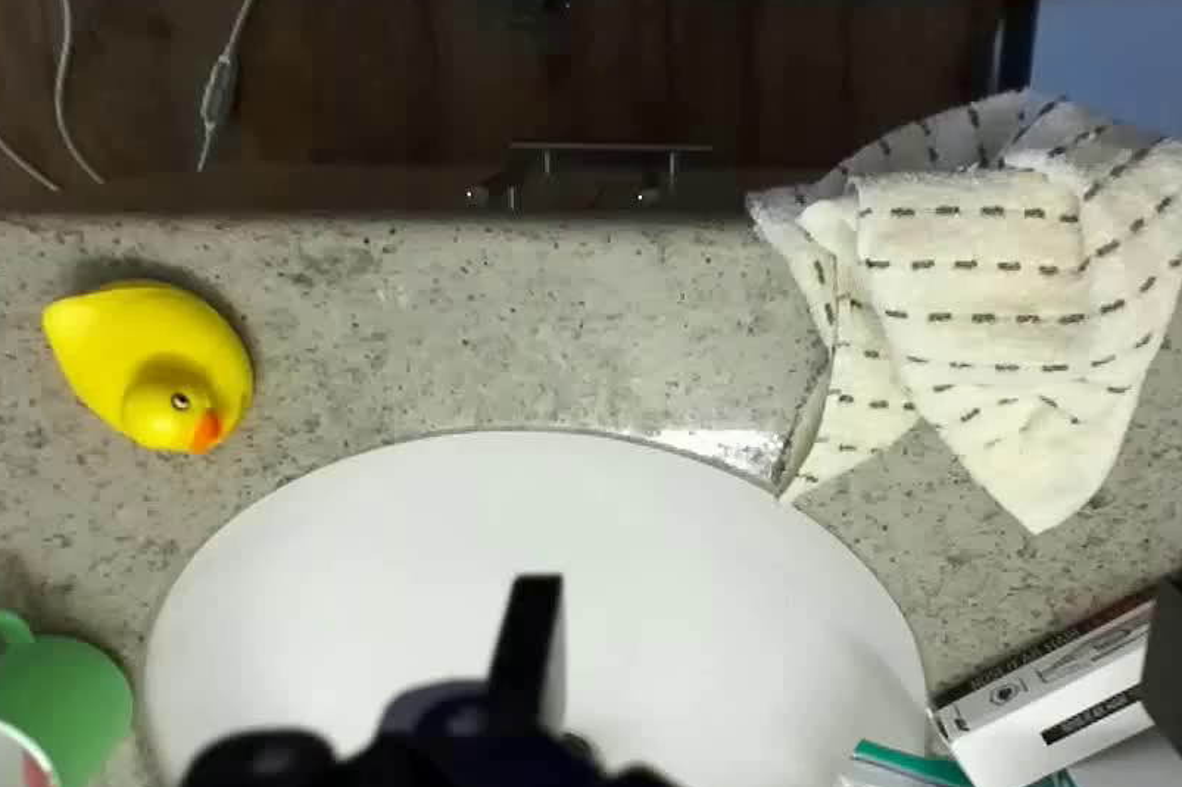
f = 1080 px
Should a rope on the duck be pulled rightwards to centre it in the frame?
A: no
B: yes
B

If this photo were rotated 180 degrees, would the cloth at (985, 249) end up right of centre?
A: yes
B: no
B

